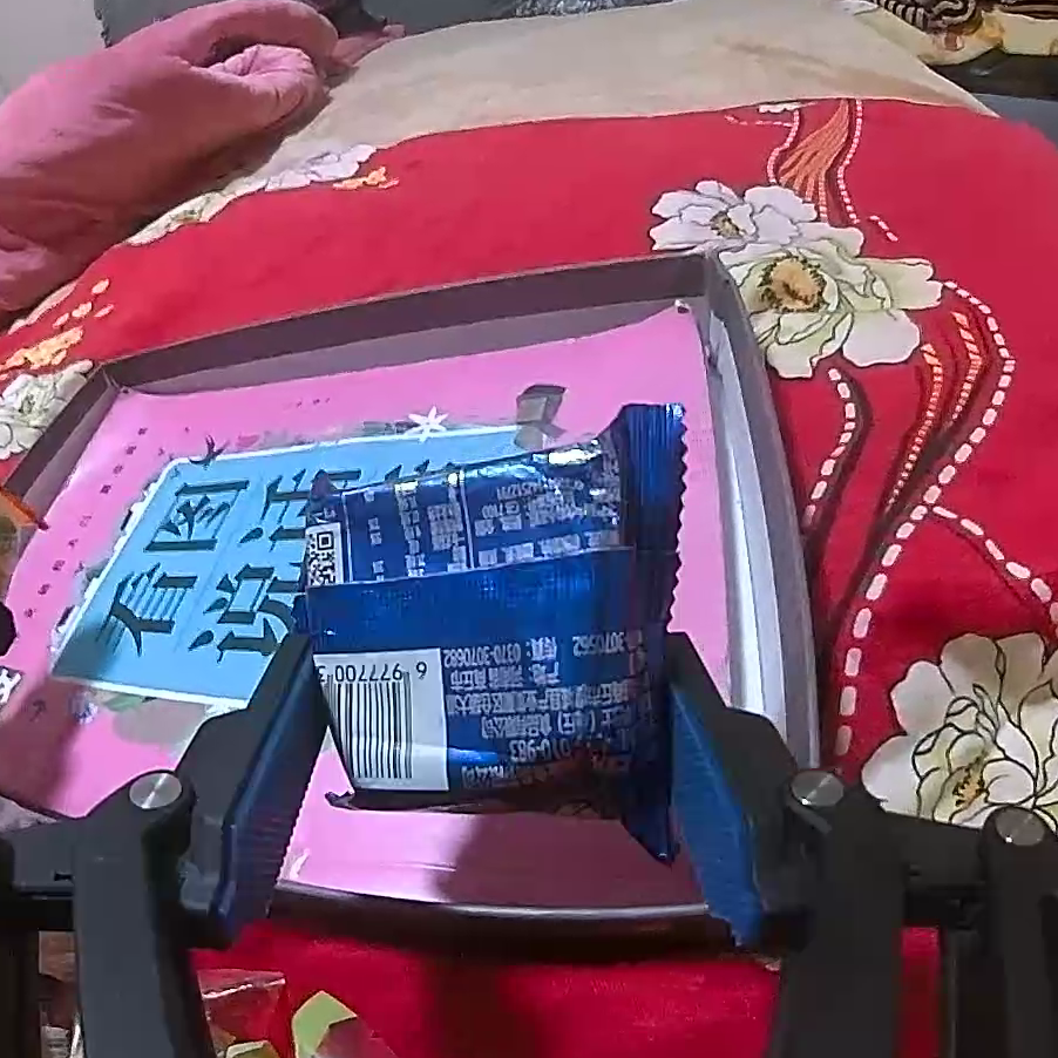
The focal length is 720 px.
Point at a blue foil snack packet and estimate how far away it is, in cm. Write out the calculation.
Position in the image: (487, 614)
Endpoints: (302, 624), (665, 632)
Span in pixels = sqrt((665 - 302)**2 + (632 - 624)**2) = 363 px
Physical span ~ 5.4 cm
Distance = focal length * physical span / span in pixels = 720 * 5.4 / 363 = 10.7 cm
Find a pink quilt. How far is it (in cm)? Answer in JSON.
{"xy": [109, 137], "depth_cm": 65.9}
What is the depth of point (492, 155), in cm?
51.2
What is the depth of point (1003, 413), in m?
0.169
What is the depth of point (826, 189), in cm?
36.2
